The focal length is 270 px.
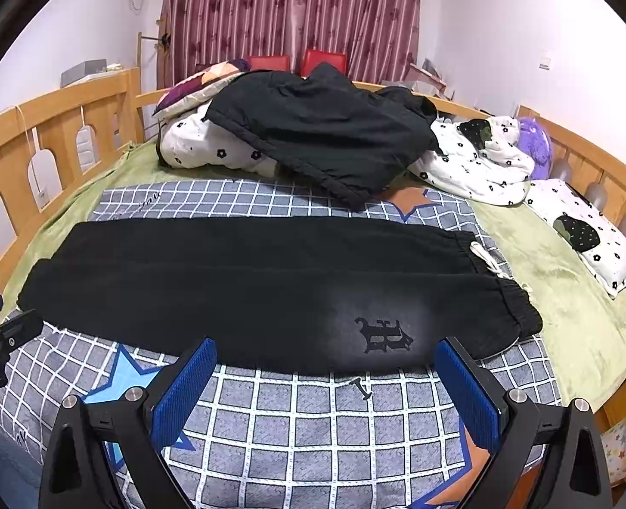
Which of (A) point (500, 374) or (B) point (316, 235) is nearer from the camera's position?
(A) point (500, 374)

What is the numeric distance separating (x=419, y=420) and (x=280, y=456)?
6.09 inches

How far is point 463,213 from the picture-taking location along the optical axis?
56.6cm

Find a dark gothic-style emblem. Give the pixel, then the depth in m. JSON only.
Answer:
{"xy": [383, 336], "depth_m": 0.303}

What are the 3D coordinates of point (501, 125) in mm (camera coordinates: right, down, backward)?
(876, -623, -909)

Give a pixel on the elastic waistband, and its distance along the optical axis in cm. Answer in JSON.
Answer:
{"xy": [510, 301], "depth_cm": 32.6}

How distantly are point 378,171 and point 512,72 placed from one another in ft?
5.087

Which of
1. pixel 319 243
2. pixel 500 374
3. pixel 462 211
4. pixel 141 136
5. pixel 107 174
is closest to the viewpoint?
pixel 500 374

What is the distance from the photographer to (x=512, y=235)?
56.7 centimetres

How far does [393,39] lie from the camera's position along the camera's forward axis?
69.72 inches

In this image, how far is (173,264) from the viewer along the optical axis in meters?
0.373

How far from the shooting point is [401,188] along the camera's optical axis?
64.3 centimetres

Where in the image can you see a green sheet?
[562, 297]

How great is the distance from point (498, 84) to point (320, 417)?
6.573ft

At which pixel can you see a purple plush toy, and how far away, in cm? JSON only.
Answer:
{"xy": [536, 142], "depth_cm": 85.7}

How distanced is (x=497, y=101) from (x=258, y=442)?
78.45 inches

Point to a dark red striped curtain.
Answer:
(295, 17)

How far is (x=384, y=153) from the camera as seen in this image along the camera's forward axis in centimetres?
54.7

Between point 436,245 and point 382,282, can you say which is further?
point 436,245

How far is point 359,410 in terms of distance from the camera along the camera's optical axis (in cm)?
24.6

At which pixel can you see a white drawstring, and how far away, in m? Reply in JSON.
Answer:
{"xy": [489, 258], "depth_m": 0.410}

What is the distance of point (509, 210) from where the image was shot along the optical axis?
705 mm

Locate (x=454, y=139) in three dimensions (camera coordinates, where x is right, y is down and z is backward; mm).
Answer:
(574, -478, -904)
